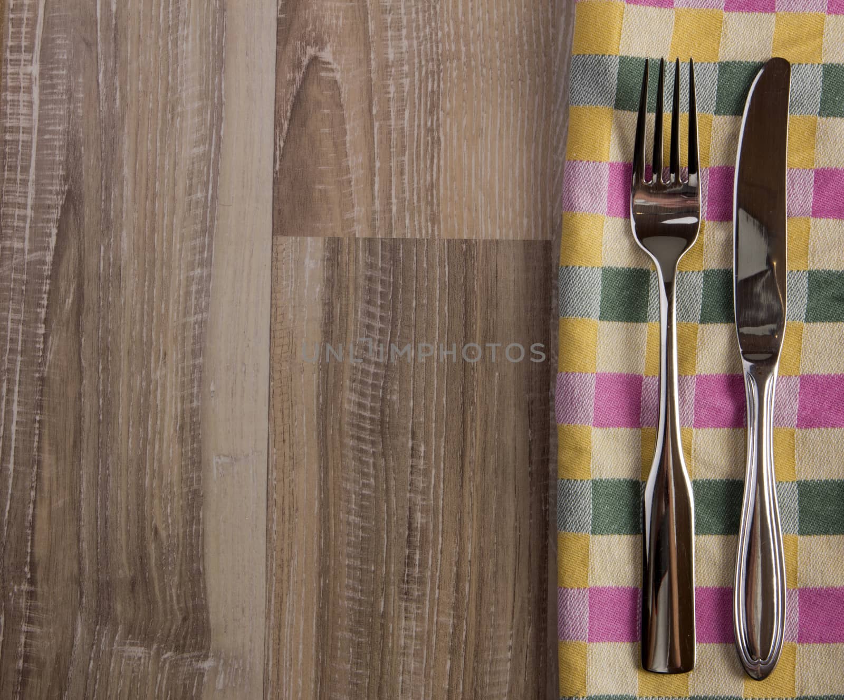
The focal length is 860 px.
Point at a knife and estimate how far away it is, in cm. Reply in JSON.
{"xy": [762, 362], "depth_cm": 29.3}
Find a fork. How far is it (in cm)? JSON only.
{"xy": [669, 467], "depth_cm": 29.1}
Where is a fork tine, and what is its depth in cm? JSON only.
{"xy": [658, 125], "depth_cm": 29.0}
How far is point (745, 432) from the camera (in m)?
0.296
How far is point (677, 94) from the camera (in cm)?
29.1
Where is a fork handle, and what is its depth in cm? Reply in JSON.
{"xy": [669, 520], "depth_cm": 29.0}
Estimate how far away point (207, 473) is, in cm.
31.8
